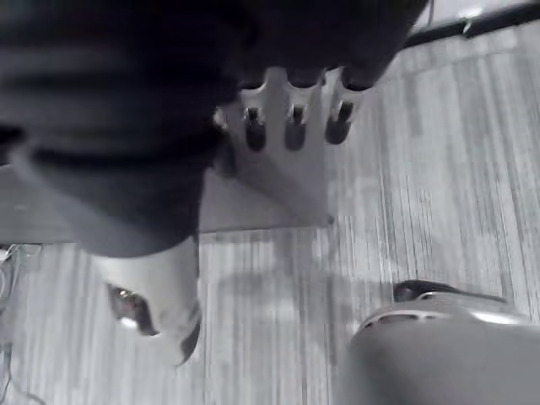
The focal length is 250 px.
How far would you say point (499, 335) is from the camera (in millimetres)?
155

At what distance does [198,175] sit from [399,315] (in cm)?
19.9

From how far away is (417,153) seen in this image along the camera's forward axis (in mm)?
575

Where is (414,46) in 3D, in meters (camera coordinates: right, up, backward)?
(0.370, 0.401, -0.614)

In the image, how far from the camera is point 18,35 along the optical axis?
62mm

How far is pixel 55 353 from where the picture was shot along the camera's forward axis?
829 millimetres

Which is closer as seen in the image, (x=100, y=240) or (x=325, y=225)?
(x=100, y=240)

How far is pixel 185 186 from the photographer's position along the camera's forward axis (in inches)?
2.88

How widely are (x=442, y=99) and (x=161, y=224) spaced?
2.343 feet

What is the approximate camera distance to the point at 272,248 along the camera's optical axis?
0.648 m

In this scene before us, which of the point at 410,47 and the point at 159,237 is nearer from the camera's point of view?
the point at 159,237

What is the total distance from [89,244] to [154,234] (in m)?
0.020

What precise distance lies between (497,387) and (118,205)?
0.572ft

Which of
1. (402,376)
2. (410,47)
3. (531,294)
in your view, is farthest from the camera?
(410,47)

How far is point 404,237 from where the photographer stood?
0.555m

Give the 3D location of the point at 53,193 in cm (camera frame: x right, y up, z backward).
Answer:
(-5.2, 0.4, -6.3)

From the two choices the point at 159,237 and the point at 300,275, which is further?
the point at 300,275

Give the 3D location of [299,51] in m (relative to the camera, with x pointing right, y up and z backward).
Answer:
(0.009, 0.038, -0.061)

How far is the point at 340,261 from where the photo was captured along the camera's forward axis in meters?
0.588

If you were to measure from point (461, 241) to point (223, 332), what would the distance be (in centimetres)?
58.7

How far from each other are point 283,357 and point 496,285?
0.468m

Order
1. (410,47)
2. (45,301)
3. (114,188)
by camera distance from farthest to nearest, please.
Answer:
(45,301)
(410,47)
(114,188)

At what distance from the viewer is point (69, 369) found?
802mm
